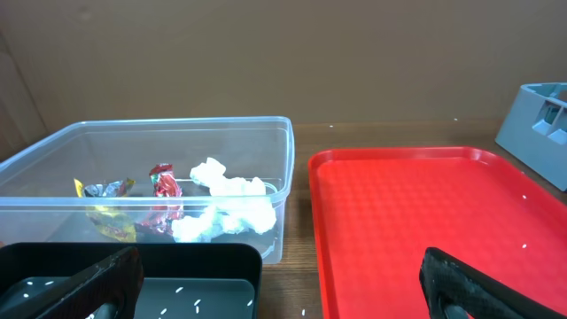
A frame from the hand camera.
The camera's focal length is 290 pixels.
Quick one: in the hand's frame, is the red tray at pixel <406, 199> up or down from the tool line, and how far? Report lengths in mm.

down: 142 mm

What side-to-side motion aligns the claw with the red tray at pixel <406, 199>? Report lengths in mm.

right: 163 mm

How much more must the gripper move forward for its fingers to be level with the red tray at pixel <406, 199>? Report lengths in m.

about 0.248 m

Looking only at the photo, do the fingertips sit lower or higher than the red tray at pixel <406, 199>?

lower

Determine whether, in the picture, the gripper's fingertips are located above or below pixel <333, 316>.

above

